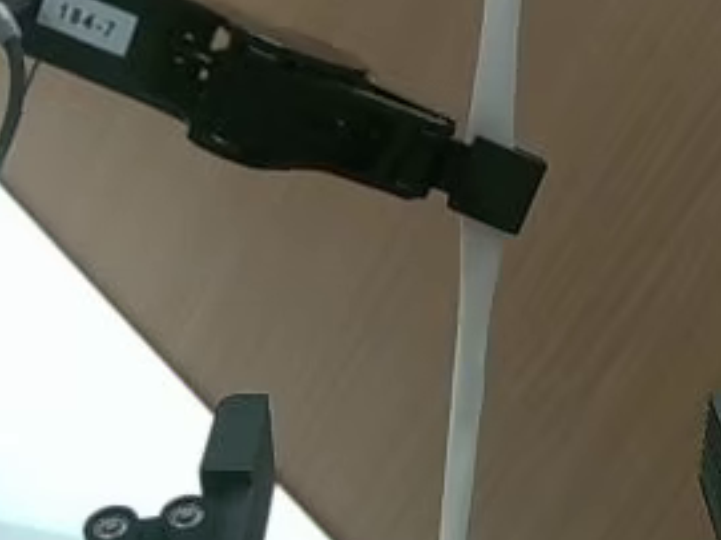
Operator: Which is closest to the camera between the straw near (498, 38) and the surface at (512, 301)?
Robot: In the depth comparison of the straw near (498, 38) and the surface at (512, 301), the closer one is the straw near (498, 38).
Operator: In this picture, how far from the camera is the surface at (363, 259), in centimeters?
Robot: The surface at (363, 259) is at a depth of 57.6 centimeters.
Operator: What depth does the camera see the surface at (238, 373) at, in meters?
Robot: Relative to the camera, the surface at (238, 373) sits at a depth of 0.628 meters.
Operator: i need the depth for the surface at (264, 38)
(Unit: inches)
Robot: The range from the camera to the surface at (264, 38) is 8.0 inches.
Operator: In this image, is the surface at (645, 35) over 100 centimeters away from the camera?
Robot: nope
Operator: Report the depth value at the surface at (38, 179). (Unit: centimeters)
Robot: The surface at (38, 179) is at a depth of 73.2 centimeters.
